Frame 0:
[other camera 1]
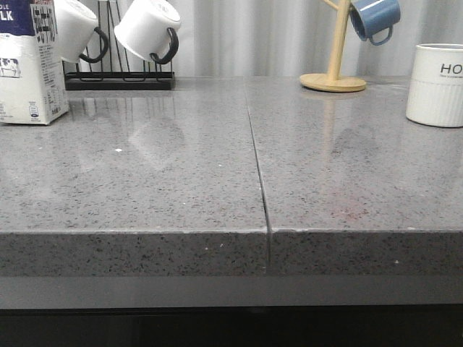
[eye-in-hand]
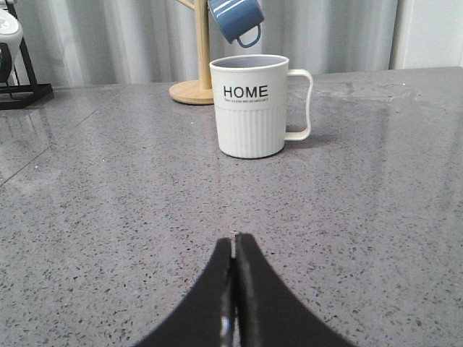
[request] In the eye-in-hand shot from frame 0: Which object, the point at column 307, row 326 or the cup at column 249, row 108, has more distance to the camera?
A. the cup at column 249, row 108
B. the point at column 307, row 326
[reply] A.
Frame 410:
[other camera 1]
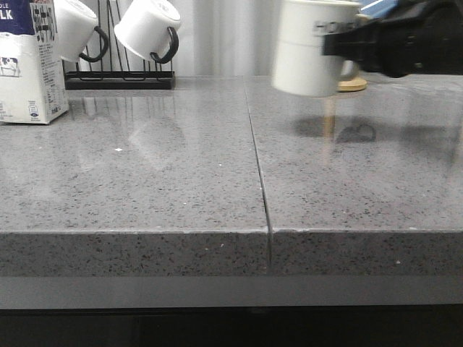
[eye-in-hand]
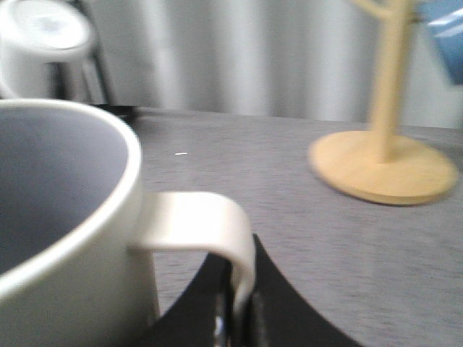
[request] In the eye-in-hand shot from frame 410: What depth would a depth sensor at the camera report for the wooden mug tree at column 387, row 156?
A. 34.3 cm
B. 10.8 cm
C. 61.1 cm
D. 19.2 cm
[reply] A.
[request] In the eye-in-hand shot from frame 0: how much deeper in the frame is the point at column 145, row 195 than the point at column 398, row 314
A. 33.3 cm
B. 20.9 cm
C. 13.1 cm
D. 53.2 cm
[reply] C.
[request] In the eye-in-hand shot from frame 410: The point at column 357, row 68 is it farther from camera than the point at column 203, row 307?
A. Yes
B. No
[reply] A.
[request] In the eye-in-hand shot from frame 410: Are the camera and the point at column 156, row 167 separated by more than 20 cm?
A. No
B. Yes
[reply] B.
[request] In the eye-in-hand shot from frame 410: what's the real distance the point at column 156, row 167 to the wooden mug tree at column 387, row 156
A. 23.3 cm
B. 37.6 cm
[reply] A.
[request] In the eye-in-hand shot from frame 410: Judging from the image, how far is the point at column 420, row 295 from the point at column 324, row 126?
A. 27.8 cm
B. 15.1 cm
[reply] A.
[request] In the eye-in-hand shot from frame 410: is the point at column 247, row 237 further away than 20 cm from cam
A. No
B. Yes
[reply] A.
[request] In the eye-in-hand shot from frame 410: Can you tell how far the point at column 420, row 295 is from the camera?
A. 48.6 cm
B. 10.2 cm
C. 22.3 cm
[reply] C.
